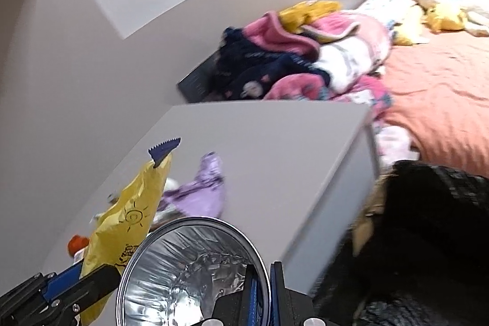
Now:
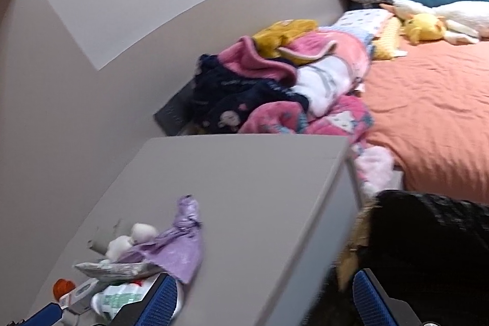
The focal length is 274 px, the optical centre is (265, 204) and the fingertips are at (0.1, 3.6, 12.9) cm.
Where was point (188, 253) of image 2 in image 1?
[210, 202]
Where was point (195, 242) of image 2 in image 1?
[217, 194]
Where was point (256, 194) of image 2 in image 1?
[278, 152]
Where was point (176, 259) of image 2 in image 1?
[198, 206]
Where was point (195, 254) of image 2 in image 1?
[217, 203]
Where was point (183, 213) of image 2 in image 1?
[206, 169]
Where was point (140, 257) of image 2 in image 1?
[164, 204]
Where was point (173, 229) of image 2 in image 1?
[195, 182]
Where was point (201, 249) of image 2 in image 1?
[222, 199]
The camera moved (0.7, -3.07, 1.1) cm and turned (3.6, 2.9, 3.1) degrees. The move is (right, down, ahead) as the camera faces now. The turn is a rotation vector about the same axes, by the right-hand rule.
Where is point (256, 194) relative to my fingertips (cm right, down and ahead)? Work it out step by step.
In image 1: (278, 152)
Lens distortion: small
Without the rotation = (278, 152) rotated by (-3.6, -2.9, -3.1) degrees = (262, 169)
Parallax in y = 169 - 194 = -25 px
Pixels from centre = 169 - 204 = -35 px
Depth = (focal length * move down - pixels from centre * move ahead) / parallax = (274 * (-3.07) - (-35) * 1.1) / (-25) = (-841.18 - (-38.5)) / (-25) = -802.68 / (-25) = 32.1 cm
Right of the camera = (x - centre x) * depth / focal length = (256 - 265) * 32.1 / 274 = -1.1 cm
Down from the camera = (y - centre y) * depth / focal length = (194 - 204) * 32.1 / 274 = -1.2 cm
From the fingertips = (right, down, depth) - fingertips = (-1.1, -1.2, 32.1) - (0.1, 3.6, 12.9) = (-1.2, -4.8, 19.2) cm
Between the fingers? no
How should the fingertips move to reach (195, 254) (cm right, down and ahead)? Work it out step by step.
In image 1: (217, 203)
Lens distortion: small
Without the rotation = (217, 203) rotated by (-3.6, -2.9, -3.1) degrees = (203, 223)
Parallax in y = 223 - 254 = -31 px
Pixels from centre = 223 - 204 = 19 px
Depth = (focal length * move down - pixels from centre * move ahead) / parallax = (274 * (-3.07) - 19 * 1.1) / (-31) = (-841.18 - 20.9) / (-31) = -862.08 / (-31) = 27.8 cm
Right of the camera ≈ -7.3 cm
Down from the camera ≈ 5.2 cm
From the fingertips = (right, down, depth) - fingertips = (-7.3, 5.2, 27.8) - (0.1, 3.6, 12.9) = (-7.4, 1.6, 14.9) cm
Between the fingers? no
